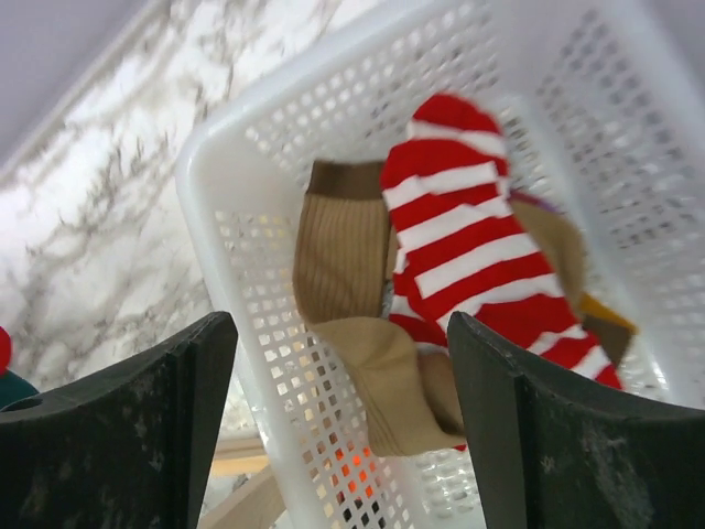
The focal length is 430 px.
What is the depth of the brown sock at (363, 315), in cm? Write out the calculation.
Actual size ≈ 21.2 cm
Endpoints: (317, 162), (405, 454)
Apparent size = √((405 − 317)² + (454 − 162)²) = 305 px
Distance from the camera = focal length × actual size / apparent size = 430 × 21.2 / 305 = 29.9 cm
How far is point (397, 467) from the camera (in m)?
0.31
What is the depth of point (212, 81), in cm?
39.1
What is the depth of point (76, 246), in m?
0.42
